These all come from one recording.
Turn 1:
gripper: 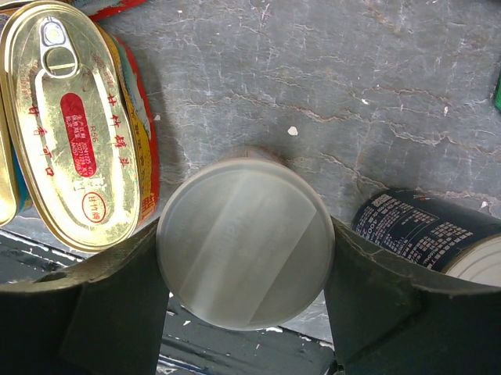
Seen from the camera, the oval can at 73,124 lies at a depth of 18.1 cm.
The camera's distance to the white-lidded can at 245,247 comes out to 11.0 cm.
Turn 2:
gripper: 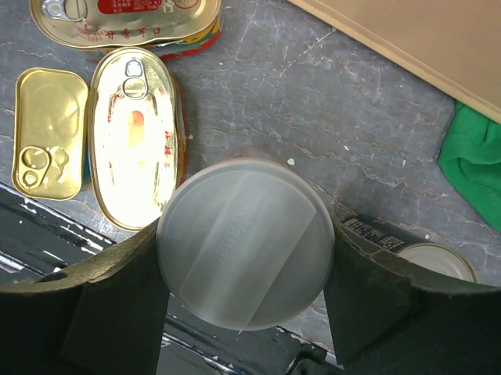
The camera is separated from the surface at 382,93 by 29.1 cm.
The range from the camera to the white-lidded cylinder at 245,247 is 11.2 cm.
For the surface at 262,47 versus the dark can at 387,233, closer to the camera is the dark can at 387,233.
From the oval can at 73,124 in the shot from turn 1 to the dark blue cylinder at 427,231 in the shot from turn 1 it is 20.6 cm.
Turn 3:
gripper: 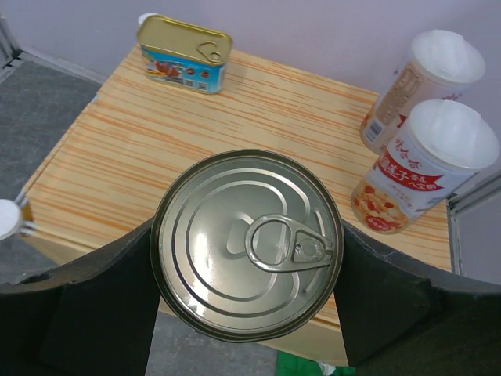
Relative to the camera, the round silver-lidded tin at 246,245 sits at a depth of 11.4 cm.
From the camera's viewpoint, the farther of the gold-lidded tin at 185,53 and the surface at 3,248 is the surface at 3,248.
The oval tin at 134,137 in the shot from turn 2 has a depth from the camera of 24.6 cm.
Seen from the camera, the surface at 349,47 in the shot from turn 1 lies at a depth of 21.1 cm.
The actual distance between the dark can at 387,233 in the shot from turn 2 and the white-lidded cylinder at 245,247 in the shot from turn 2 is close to 15.8 cm.
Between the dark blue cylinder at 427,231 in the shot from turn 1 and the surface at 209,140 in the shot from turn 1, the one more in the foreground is the dark blue cylinder at 427,231 in the shot from turn 1.
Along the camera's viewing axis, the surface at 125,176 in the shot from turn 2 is 24.9 cm out.
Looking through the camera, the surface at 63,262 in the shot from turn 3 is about 33.4 cm away.
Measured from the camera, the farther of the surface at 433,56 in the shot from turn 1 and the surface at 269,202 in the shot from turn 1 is the surface at 433,56 in the shot from turn 1.
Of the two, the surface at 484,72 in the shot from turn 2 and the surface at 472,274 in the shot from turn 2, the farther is the surface at 484,72 in the shot from turn 2.
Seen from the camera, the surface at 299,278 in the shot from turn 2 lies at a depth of 11.4 cm.
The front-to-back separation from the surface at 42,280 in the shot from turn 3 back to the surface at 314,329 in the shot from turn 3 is 20.7 cm.
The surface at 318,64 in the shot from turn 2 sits 28.6 cm from the camera.
